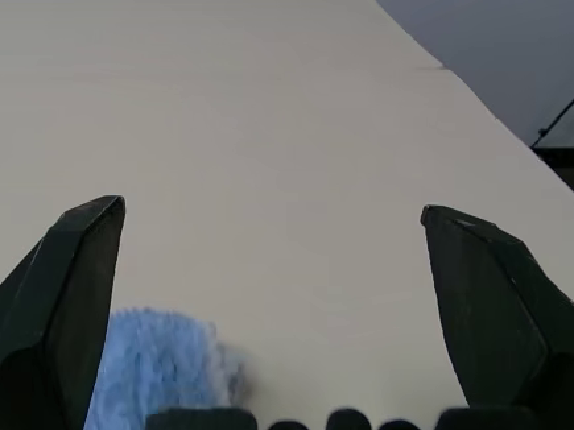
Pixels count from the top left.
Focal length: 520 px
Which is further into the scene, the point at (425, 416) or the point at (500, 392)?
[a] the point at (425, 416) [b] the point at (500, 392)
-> a
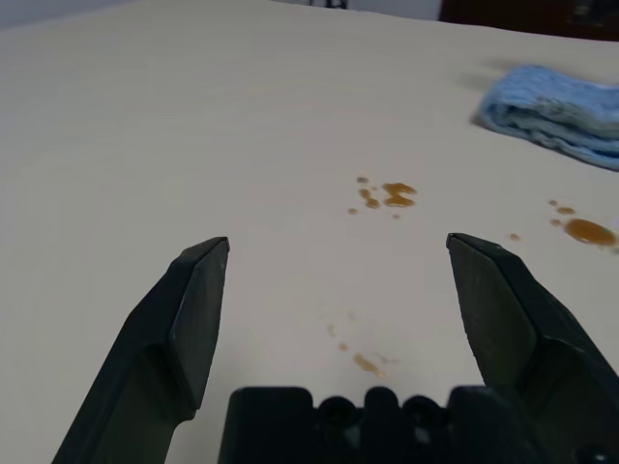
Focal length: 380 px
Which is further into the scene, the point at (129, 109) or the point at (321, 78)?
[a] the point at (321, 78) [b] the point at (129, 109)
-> a
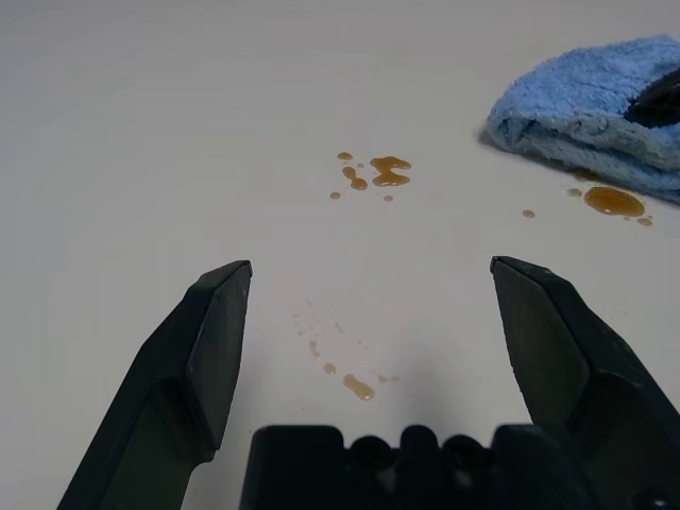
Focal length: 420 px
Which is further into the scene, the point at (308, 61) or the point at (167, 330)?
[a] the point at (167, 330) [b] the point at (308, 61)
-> b
